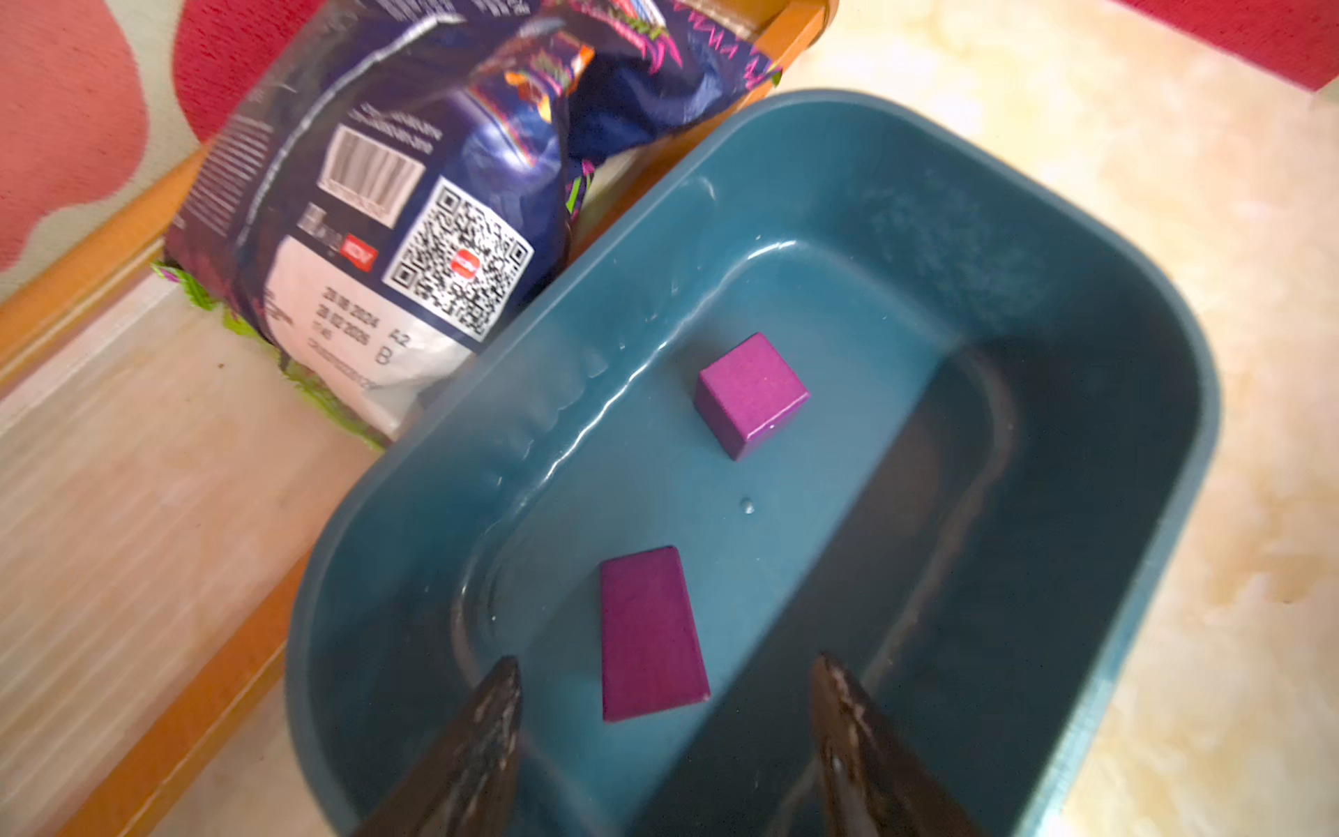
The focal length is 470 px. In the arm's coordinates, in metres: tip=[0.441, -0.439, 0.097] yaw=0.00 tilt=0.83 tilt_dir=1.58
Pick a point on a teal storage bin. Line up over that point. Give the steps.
Teal storage bin: at (969, 495)
Spot straight below the gripper: (663, 651)
Error right in the image ≈ 0.118 m
Error up in the image ≈ 0.048 m
Image right, in the arm's axes = (cos(yaw), sin(yaw)) = (cos(0.00), sin(0.00)) = (1.000, 0.000)
Image up, in the arm's axes = (-sin(yaw), cos(yaw)) = (0.000, 1.000)
Move = error right * image right + error up * image up = 0.118 * (1.000, 0.000) + 0.048 * (0.000, 1.000) = (0.118, 0.048) m
New position = tip + move = (0.441, -0.439) + (0.118, 0.048) = (0.559, -0.391) m
Length of the move = sqrt(0.118^2 + 0.048^2) = 0.127 m
Already lined up (within 0.02 m)? 0.127 >= 0.02, so no
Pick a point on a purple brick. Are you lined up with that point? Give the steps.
Purple brick: at (648, 632)
Spot straight below the gripper: (663, 651)
Error right in the image ≈ -0.004 m
Error up in the image ≈ 0.005 m
Image right, in the arm's axes = (cos(yaw), sin(yaw)) = (cos(0.00), sin(0.00)) = (1.000, 0.000)
Image up, in the arm's axes = (-sin(yaw), cos(yaw)) = (0.000, 1.000)
Move = error right * image right + error up * image up = -0.004 * (1.000, 0.000) + 0.005 * (0.000, 1.000) = (-0.004, 0.005) m
New position = tip + move = (0.441, -0.439) + (-0.004, 0.005) = (0.437, -0.434) m
Length of the move = sqrt((-0.004)^2 + 0.005^2) = 0.006 m
Lined up (within 0.02 m)? 0.006 < 0.02, so yes
